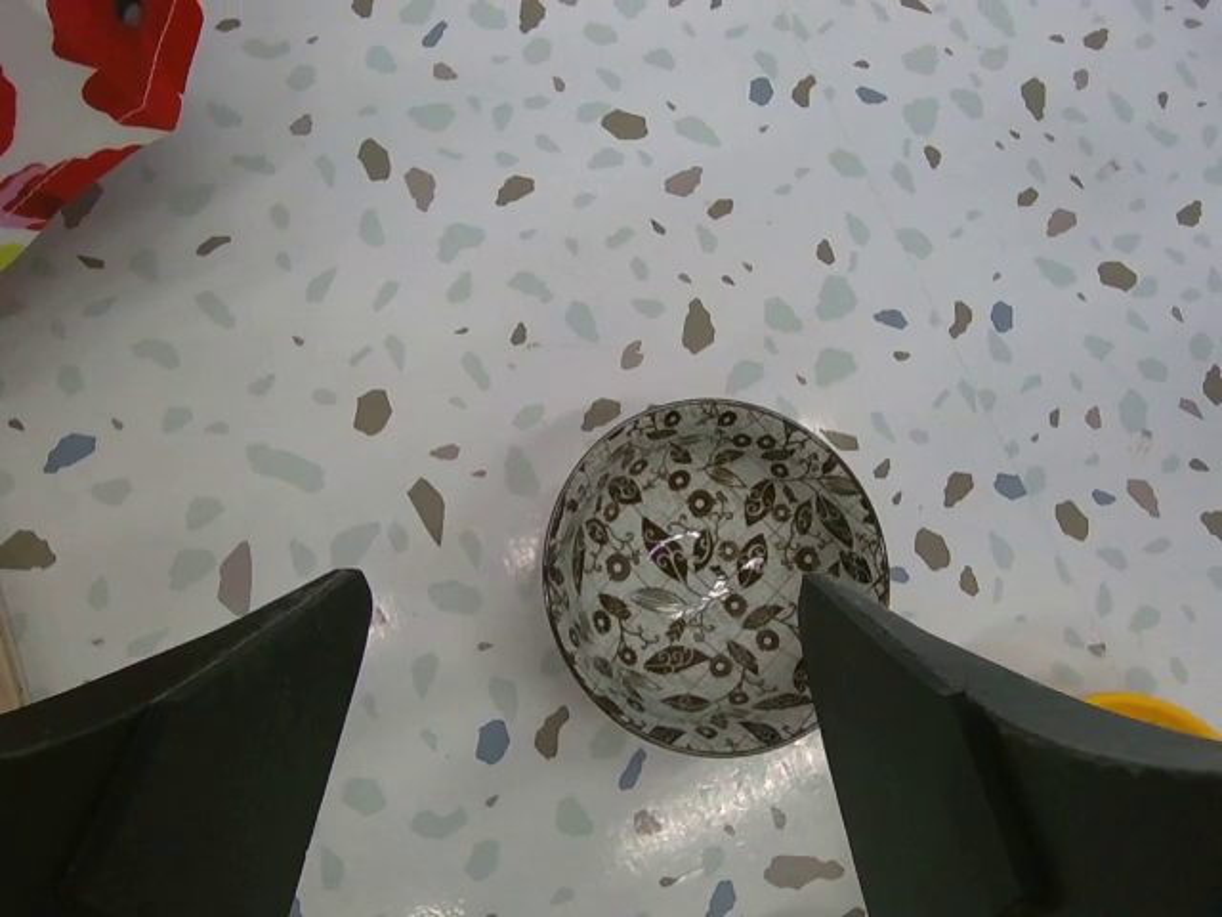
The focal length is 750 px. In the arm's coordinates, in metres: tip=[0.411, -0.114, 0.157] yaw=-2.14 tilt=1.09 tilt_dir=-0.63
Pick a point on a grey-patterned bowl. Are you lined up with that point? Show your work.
Grey-patterned bowl: pixel (694, 516)
Going straight down, the gripper lands at: (559, 609)
Offset right in the image ≈ 0.055 m
Offset up in the image ≈ 0.039 m
Image right, in the arm's axes = (cos(yaw), sin(yaw)) = (cos(-2.14), sin(-2.14)) = (-0.539, -0.842)
Image up, in the arm's axes = (-sin(yaw), cos(yaw)) = (0.842, -0.539)
Move = offset right × image right + offset up × image up = 0.055 × (-0.539, -0.842) + 0.039 × (0.842, -0.539) = (0.003, -0.067) m
New position = tip + move = (0.411, -0.114) + (0.003, -0.067) = (0.414, -0.181) m
Distance to move = √(0.003² + (-0.067)²) = 0.067 m
Lined up (within 0.02 m)? 0.067 ≥ 0.02, so no
